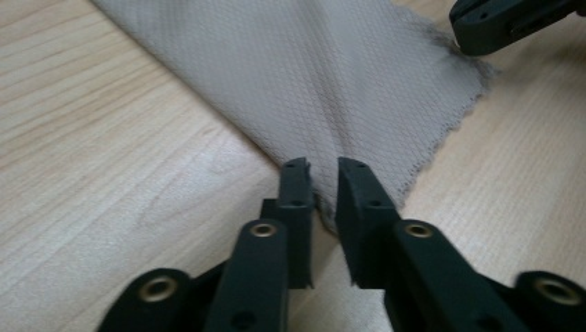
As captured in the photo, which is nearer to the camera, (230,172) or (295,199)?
(295,199)

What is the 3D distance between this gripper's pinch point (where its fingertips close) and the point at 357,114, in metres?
0.037

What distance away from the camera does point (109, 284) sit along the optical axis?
0.094 m

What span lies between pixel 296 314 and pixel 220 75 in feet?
0.332

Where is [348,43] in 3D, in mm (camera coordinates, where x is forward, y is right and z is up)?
(151, 28, 62)

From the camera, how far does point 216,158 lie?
0.116 m

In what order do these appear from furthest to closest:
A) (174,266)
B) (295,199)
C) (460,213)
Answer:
(460,213) → (174,266) → (295,199)

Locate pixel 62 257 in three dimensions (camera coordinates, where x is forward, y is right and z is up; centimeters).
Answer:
(9.5, -7.4, -2.9)

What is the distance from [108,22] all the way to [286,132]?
0.328 feet

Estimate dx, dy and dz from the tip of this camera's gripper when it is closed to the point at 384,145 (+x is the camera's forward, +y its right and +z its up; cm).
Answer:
(0.2, 2.6, 1.5)

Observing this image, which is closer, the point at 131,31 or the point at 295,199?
the point at 295,199

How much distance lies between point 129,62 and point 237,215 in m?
0.084

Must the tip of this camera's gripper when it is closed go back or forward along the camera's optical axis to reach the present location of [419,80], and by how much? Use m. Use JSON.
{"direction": "forward", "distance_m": 0.034}

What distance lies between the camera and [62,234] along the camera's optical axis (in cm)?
9.8

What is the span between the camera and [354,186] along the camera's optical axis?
81mm

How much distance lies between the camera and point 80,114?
117 mm

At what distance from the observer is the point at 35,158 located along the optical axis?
0.352ft

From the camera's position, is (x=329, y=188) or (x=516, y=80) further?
(x=516, y=80)

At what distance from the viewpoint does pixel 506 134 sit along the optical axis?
14.1cm

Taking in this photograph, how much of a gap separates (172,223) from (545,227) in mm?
147

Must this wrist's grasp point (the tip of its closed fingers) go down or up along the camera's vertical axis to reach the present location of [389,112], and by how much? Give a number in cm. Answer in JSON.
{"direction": "up", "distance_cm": 3.2}

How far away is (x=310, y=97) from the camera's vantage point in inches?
5.24

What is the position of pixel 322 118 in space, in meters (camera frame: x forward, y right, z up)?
(0.121, 0.012, 0.019)

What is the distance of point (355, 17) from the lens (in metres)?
0.161

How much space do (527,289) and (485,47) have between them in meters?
0.123

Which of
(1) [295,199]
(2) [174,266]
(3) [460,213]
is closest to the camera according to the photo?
(1) [295,199]

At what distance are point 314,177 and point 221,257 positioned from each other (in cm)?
4.1
